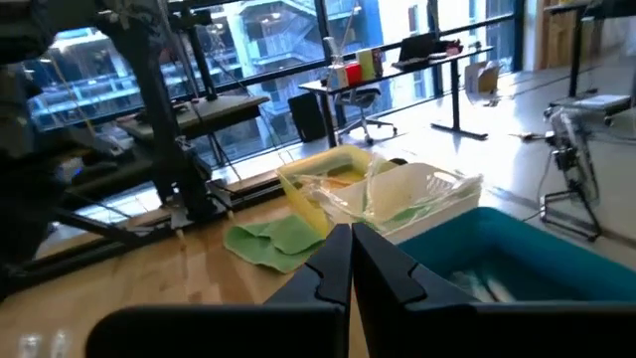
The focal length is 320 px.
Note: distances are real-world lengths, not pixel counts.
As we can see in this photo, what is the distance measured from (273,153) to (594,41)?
4.012 metres

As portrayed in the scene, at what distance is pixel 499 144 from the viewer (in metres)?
2.773

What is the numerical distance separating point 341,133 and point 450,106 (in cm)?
146.2

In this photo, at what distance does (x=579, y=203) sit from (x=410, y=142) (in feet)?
5.970

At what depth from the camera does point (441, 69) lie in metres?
4.295

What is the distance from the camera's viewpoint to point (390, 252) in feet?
0.264

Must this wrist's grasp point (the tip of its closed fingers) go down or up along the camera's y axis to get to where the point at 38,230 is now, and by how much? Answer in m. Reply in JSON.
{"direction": "down", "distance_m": 0.031}

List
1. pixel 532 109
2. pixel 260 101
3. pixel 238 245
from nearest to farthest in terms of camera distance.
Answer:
pixel 238 245
pixel 260 101
pixel 532 109

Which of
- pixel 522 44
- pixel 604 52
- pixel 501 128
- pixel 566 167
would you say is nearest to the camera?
pixel 566 167

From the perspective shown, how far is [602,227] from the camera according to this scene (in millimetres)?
1604

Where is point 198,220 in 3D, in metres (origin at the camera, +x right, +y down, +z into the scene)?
(-0.260, 0.086, 0.662)

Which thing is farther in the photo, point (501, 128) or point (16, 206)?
point (501, 128)

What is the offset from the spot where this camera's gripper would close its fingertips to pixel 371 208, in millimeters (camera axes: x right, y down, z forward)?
(60, 26, 376)

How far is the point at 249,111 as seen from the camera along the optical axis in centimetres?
119.6

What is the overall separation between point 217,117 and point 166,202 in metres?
0.430

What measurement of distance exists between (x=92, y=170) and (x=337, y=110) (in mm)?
3047

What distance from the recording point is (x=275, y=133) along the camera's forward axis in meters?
3.792

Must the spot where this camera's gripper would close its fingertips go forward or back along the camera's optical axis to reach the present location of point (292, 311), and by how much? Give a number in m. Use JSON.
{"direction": "back", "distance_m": 0.075}

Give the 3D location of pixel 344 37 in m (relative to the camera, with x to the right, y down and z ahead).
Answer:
(0.236, -1.642, 3.733)

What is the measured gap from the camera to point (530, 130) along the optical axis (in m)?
2.892

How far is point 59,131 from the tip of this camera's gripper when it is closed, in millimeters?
317

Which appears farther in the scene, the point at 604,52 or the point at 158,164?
the point at 604,52

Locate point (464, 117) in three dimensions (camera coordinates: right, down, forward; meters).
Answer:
(1.584, -0.683, 3.613)

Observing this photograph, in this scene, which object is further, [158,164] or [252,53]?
[252,53]

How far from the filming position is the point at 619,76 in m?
3.351

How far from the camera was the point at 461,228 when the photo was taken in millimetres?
410

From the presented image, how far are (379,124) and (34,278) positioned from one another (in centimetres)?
359.1
